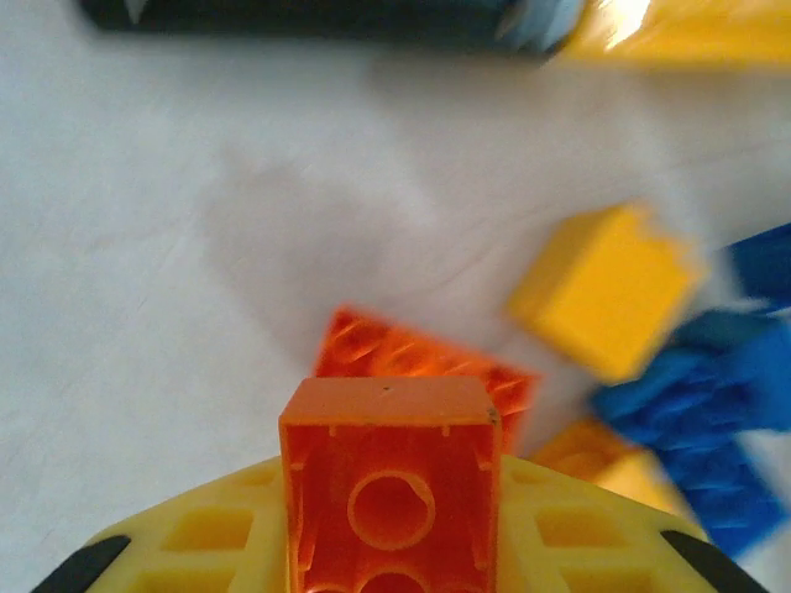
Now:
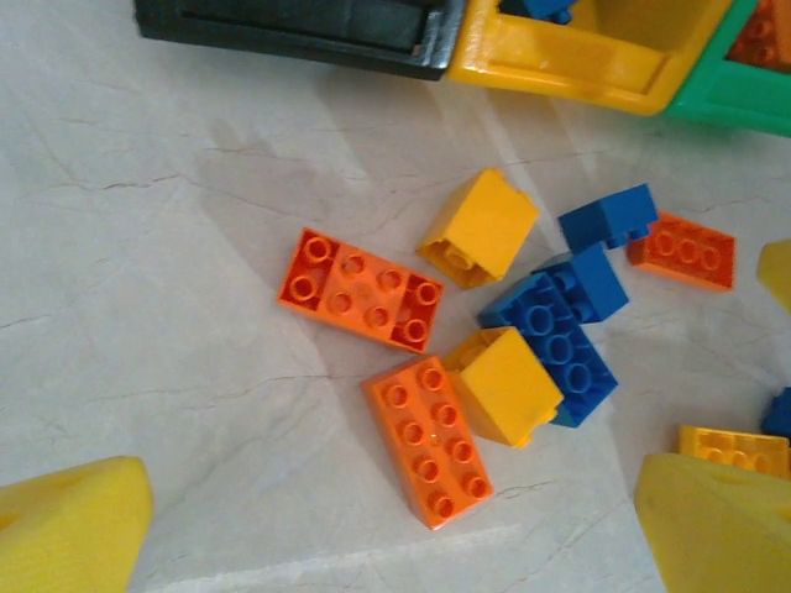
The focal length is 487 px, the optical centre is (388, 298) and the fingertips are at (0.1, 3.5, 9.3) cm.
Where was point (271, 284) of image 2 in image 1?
[301, 365]
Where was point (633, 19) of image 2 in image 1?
out of view
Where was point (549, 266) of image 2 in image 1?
[708, 336]
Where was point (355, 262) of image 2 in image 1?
[406, 360]
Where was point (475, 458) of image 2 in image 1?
out of view
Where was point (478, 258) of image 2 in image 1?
[595, 349]
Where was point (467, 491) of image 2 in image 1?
out of view
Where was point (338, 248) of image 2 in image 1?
[384, 336]
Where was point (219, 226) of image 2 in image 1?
[231, 290]
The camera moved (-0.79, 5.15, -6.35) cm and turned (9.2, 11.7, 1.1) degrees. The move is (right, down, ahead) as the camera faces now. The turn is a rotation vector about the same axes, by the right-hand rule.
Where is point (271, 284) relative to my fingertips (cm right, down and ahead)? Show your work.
Same point in image 1: (301, 365)
Lens distortion: small
Without the rotation = (301, 365) rotated by (-9.2, -11.7, -1.1) degrees = (189, 457)
Shift in y = 457 - 284 = 173 px
Pixels from centre = 457 - 298 = 159 px
Depth = (focal length * move down - pixels from centre * move ahead) / shift = (487 * 5.15 - 159 * (-6.35)) / 173 = (2508.05 - (-1009.65)) / 173 = 3517.7 / 173 = 20.3 cm
Right of the camera = (x - centre x) * depth / focal length = (271 - 388) * 20.3 / 487 = -4.9 cm
Down from the camera = (y - centre y) * depth / focal length = (284 - 298) * 20.3 / 487 = -0.6 cm
From the fingertips = (right, down, depth) - fingertips = (-4.9, -0.6, 20.3) - (0.1, 3.5, 9.3) = (-5.0, -4.1, 11.0) cm
Between the fingers? no
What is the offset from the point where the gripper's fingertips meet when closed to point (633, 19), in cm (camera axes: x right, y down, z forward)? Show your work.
Same point in image 1: out of view, so can't triangulate
Estimated depth ~ 24.9 cm
Right of the camera ~ 12.7 cm
Down from the camera ~ -14.5 cm
From the fingertips = (right, down, depth) - fingertips = (12.7, -14.5, 24.9) - (0.1, 3.5, 9.3) = (12.6, -18.0, 15.6) cm
Between the fingers? no
